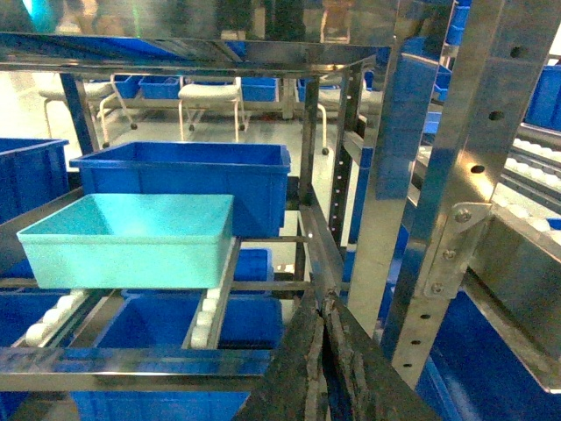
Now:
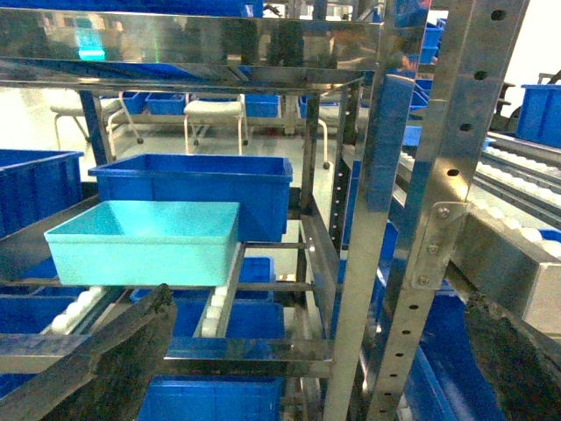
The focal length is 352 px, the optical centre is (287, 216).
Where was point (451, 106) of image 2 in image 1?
[480, 91]
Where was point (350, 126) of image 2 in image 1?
[352, 111]
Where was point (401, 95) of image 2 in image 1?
[420, 76]
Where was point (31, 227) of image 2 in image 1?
[9, 223]
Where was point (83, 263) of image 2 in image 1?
[63, 265]
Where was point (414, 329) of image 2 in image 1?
[424, 339]
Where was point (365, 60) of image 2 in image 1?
[376, 34]
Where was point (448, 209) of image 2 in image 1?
[469, 210]
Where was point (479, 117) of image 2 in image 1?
[513, 103]
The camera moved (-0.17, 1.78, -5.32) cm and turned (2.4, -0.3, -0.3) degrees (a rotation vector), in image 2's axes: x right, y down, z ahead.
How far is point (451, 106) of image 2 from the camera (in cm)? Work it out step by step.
Same point in image 1: (480, 91)
Lens distortion: small
Without the rotation = (480, 91) rotated by (-2.4, 0.3, 0.3) degrees = (480, 108)
Shift in x = 480 - 451 = 29 px
Pixels from centre = 480 - 287 = 193 px
Depth = (focal length * move right - pixels from centre * move ahead) / shift = (352 * (-0.17) - 193 * (-5.32)) / 29 = (-59.84 - (-1026.76)) / 29 = 966.92 / 29 = 33.3 cm
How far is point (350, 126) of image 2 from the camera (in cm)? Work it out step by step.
Same point in image 1: (352, 111)
Lens distortion: small
Without the rotation = (352, 111) rotated by (-2.4, 0.3, 0.3) degrees = (354, 127)
Shift in x = 354 - 350 = 4 px, too small to triangulate
Estimated depth ≈ 98.8 cm
